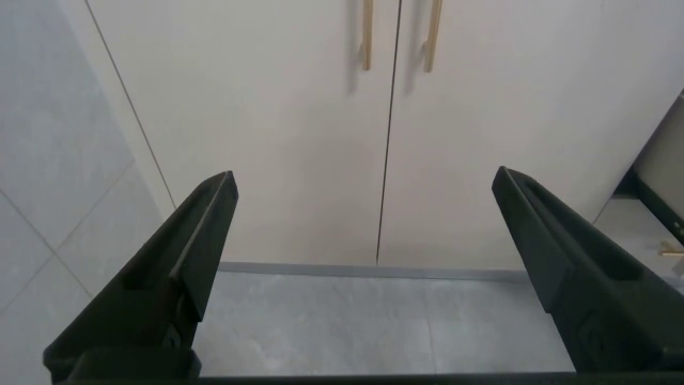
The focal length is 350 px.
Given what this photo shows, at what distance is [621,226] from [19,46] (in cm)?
98.5

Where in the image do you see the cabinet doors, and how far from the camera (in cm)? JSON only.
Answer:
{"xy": [482, 139], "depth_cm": 54.4}

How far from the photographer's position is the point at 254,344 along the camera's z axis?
76.0 centimetres

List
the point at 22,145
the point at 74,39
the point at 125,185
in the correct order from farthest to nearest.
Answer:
the point at 125,185 → the point at 74,39 → the point at 22,145

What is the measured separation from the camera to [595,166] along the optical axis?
1.844 feet

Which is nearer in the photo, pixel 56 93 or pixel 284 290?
pixel 56 93

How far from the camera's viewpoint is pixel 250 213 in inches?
26.85

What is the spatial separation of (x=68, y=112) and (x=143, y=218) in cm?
22.6

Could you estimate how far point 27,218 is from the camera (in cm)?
41.9

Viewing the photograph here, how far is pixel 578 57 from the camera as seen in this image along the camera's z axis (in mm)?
450

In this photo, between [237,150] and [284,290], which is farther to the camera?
[284,290]

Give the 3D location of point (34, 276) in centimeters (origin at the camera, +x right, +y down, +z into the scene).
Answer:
(-39.2, 10.1, 43.2)

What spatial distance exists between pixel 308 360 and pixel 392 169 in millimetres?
451

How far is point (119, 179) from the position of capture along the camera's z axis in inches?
22.34

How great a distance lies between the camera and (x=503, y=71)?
47.0 cm

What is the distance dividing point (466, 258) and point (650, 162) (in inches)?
13.92

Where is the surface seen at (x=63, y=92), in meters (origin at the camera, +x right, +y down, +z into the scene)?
(-0.377, -0.142, 0.459)

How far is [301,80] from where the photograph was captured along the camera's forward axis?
0.496 m
